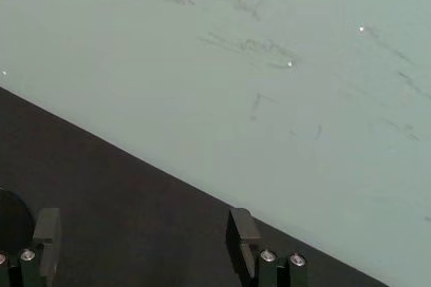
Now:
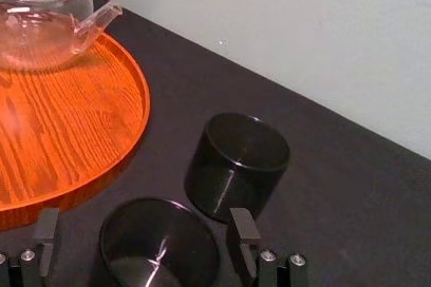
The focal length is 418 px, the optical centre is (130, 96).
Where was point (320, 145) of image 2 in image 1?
[104, 196]
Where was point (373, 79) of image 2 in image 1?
[161, 115]
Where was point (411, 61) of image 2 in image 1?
[194, 97]
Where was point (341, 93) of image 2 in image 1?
[132, 130]
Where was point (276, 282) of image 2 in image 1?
on the gripper
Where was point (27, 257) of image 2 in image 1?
on the gripper
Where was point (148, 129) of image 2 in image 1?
out of view
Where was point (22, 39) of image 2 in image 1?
out of view
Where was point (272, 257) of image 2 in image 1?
on the gripper
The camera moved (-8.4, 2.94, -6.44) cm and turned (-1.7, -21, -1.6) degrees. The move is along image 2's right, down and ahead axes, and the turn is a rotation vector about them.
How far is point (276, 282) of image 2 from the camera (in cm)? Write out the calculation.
In image 1: it moves with the camera, so can't triangulate
Depth ≈ 14.7 cm
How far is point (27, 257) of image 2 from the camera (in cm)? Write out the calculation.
In image 1: it moves with the camera, so can't triangulate
Depth ≈ 15.1 cm
